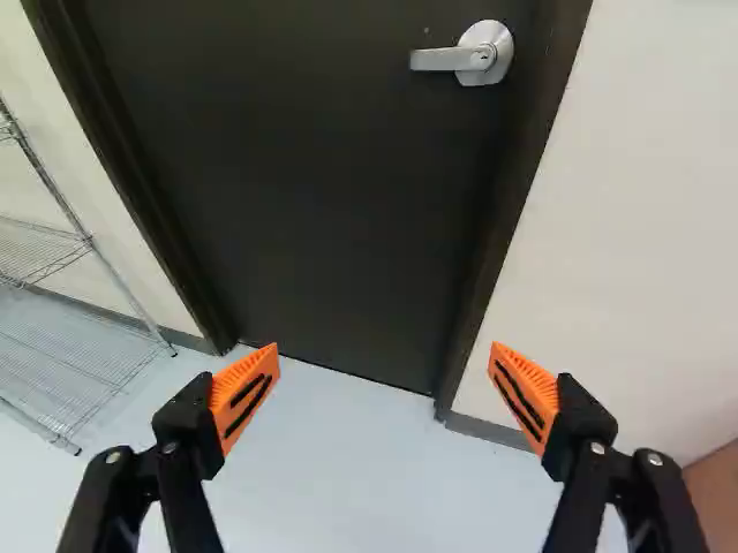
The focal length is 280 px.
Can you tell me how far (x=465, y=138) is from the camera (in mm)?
498

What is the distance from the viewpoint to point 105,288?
1165mm

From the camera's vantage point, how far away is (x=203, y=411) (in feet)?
0.377

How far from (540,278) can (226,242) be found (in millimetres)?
874

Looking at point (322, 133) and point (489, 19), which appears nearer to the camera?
point (489, 19)

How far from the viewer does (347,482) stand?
0.807 meters

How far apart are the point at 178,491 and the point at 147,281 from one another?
1.227 m

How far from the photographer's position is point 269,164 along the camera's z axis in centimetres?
65.3

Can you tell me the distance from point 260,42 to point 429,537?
118.4 cm

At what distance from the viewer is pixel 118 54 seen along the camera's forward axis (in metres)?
0.579

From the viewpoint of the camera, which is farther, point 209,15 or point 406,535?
point 406,535

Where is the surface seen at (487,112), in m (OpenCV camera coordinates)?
(0.185, -0.299, 0.464)

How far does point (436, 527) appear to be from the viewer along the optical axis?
735 mm

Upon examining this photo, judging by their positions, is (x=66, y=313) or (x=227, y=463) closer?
(x=227, y=463)

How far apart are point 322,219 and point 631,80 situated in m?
0.608

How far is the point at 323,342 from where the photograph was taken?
1.026 meters

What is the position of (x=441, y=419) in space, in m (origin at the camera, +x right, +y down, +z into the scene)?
(0.214, 0.446, 0.937)

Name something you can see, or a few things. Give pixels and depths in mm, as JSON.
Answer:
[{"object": "lever handle", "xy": [465, 57], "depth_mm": 399}]
